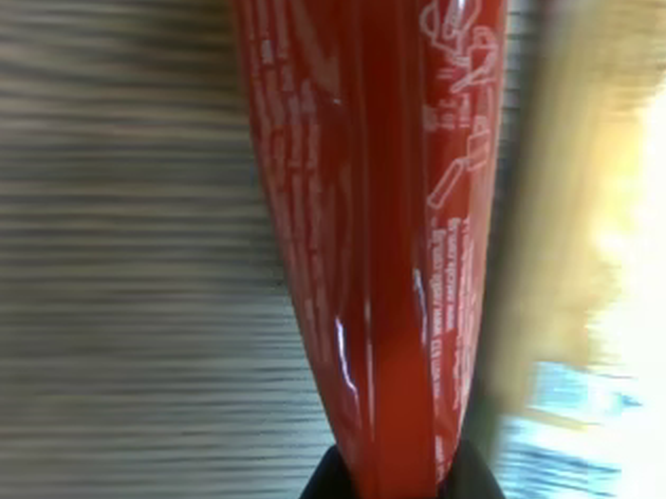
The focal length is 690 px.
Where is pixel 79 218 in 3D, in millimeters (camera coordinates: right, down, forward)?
(-53, -7, 149)

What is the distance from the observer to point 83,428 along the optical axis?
16.6 centimetres

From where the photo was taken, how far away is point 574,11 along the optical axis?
0.392 feet

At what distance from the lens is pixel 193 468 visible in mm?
170

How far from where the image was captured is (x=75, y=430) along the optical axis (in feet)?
0.544

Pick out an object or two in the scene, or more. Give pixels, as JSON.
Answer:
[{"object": "red packet", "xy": [366, 172]}]

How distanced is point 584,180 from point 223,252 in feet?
0.252

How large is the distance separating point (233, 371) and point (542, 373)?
0.070 m

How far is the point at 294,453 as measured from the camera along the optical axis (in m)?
0.170

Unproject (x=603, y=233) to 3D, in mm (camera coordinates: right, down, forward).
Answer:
(50, -3, 123)

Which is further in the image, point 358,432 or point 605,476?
point 605,476

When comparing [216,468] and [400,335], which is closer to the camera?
[400,335]

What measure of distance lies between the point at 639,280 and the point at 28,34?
4.93 inches

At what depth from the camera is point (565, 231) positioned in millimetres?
128

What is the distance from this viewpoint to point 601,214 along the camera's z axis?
0.402 feet

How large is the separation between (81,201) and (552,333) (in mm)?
101

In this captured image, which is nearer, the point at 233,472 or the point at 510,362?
the point at 510,362

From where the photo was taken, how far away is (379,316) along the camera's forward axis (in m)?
0.075
